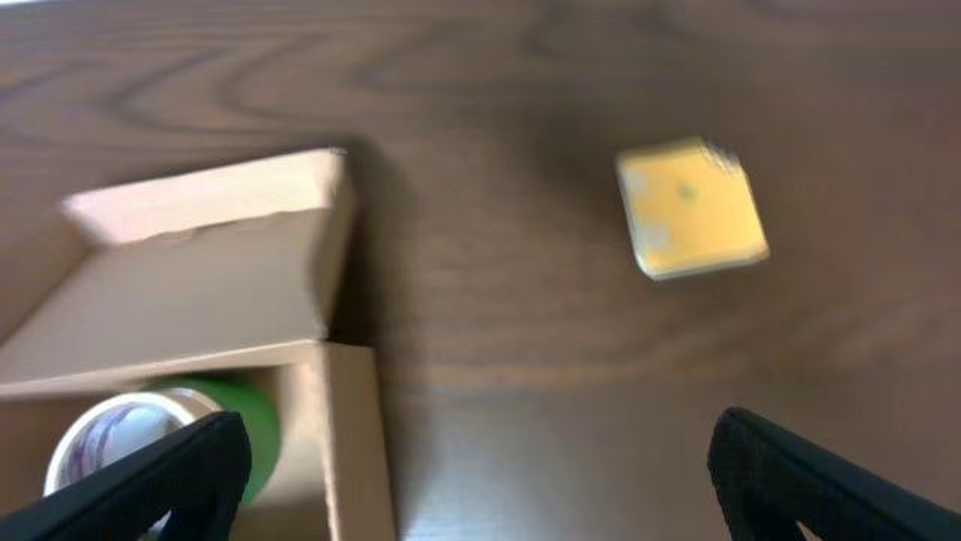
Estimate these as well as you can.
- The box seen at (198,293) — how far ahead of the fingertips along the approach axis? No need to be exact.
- Around 18 centimetres to go.
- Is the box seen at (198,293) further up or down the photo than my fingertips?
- In the photo, the box seen at (198,293) appears further up.
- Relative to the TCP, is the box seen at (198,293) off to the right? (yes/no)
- No
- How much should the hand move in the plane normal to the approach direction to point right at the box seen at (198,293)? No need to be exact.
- Shift 16 centimetres left and 6 centimetres down.
